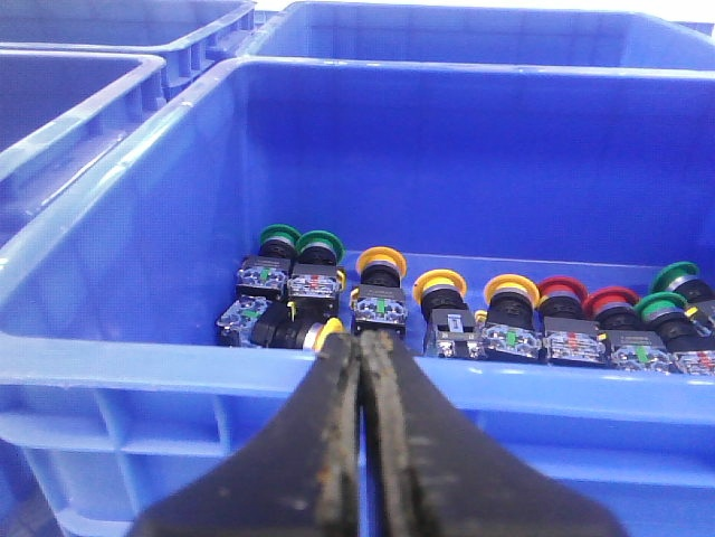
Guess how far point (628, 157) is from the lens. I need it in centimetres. 41.1
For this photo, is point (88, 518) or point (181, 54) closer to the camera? point (88, 518)
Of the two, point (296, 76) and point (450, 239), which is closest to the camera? point (296, 76)
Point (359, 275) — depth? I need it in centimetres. 43.8
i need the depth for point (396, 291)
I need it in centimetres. 37.9
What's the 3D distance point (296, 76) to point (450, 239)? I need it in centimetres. 17.8
